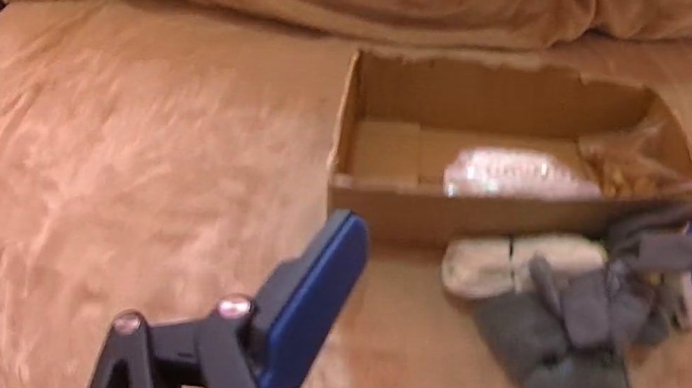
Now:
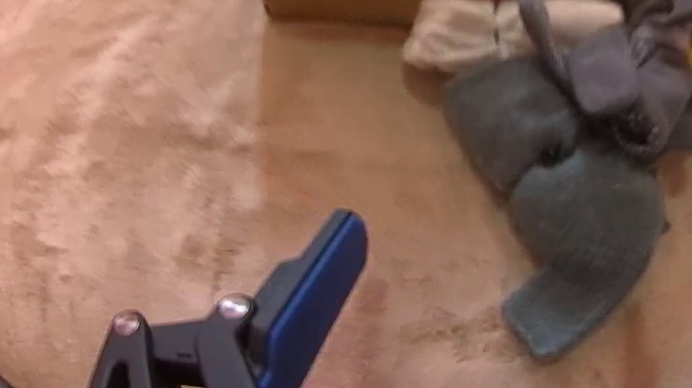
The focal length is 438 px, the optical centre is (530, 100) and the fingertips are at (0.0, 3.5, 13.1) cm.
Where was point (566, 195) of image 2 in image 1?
[559, 387]
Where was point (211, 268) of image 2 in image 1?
out of view
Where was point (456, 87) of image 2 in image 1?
[484, 311]
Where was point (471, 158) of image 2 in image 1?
[495, 356]
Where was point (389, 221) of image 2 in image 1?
out of view
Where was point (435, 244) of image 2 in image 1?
out of view
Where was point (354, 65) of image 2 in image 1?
[405, 282]
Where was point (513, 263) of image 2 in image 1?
out of view
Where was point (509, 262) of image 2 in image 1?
out of view
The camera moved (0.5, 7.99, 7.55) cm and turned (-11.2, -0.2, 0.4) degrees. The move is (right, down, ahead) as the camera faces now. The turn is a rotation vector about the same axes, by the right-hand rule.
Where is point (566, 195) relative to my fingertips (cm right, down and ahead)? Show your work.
Match in image 1: (559, 387)
Lens distortion: too large to triangulate
Estimated depth ≈ 14.9 cm
Right of the camera = (x − centre x) × depth / focal length = (566 − 530) × 14.9 / 438 = 1.2 cm
Down from the camera = (y − centre y) × depth / focal length = (195 − 100) × 14.9 / 438 = 3.2 cm
From the fingertips = (right, down, depth) − fingertips = (1.2, 3.2, 14.9) − (0.0, 3.5, 13.1) = (1.2, -0.3, 1.8) cm
Between the fingers? no
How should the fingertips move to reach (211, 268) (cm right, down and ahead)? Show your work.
Match in image 1: out of view, so can't triangulate
Estimated depth ≈ 12.1 cm
Right of the camera ≈ -11.9 cm
Down from the camera ≈ 6.3 cm
From the fingertips = (right, down, depth) − fingertips = (-11.9, 6.3, 12.1) − (0.0, 3.5, 13.1) = (-11.9, 2.8, -1.0) cm
Between the fingers? no
